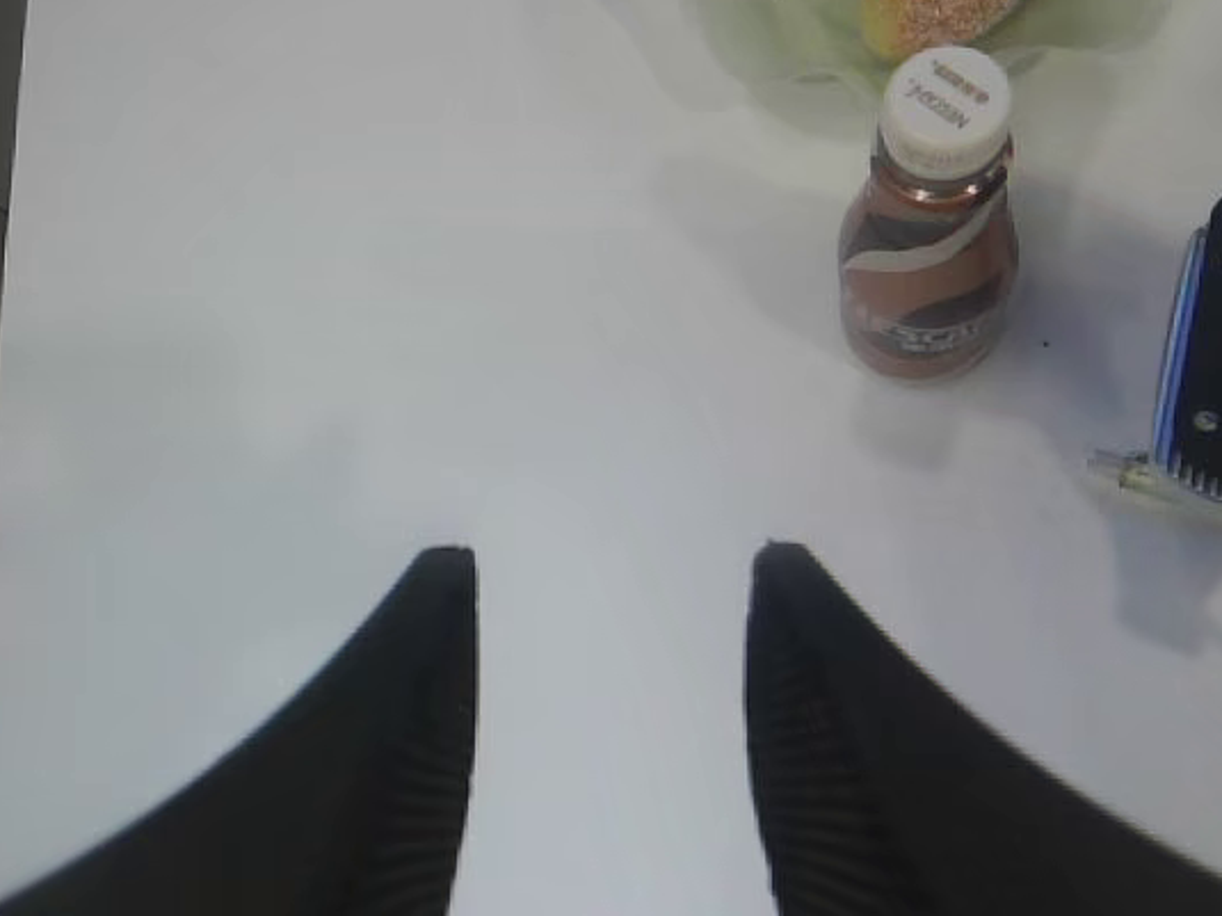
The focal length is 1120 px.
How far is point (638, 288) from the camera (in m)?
0.467
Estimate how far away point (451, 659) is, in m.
0.100
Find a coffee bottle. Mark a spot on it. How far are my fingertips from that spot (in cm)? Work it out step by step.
Where the fingertips would meet: at (610, 627), depth ≈ 12.0 cm
Coffee bottle: at (930, 247), depth ≈ 32.8 cm
Ahead = object depth - fingertip depth = 32.8 - 12.0 = 20.8 cm
Right of the fingertips ≈ 9.7 cm
Down from the fingertips ≈ -5.6 cm
Distance = sqrt(ahead^2 + right^2 + down^2) = sqrt(20.8^2 + 9.7^2 + (-5.6)^2) = 23.6 cm
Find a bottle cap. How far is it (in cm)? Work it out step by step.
Position in the image: (949, 99)
Edges: (945, 49), (945, 179)
Apparent size = 179 - 49 = 130 px
Actual size ≈ 3.3 cm
Depth = focal length * actual size / apparent size = 1120 * 3.3 / 130 = 28.4 cm
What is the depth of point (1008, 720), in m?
0.383
